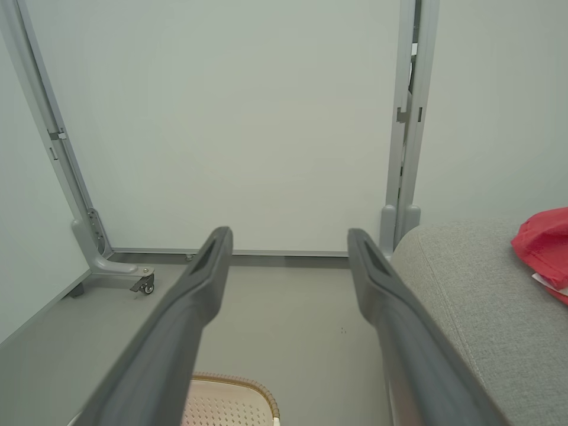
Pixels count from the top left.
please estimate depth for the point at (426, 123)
That's 737 millimetres.
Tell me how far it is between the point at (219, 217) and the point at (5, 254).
The distance is about 542 millimetres.
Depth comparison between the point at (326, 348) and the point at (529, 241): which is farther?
The point at (326, 348) sits farther back.
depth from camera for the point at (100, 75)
778 millimetres or so.
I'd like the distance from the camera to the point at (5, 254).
Close to 660 millimetres.
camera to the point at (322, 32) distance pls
Somewhere near 682 millimetres.
